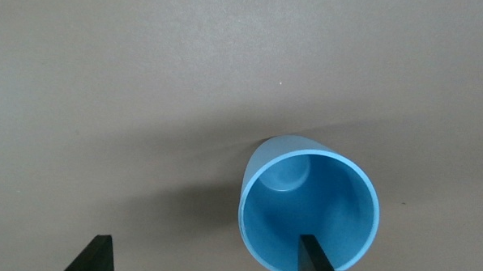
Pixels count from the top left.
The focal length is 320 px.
<question>What is the current distance between the fingertips and the blue cup at (301, 188)?
(a) 13.5 centimeters
(b) 96.6 centimeters
(c) 50.1 centimeters
(d) 26.0 centimeters</question>
<answer>(a)</answer>
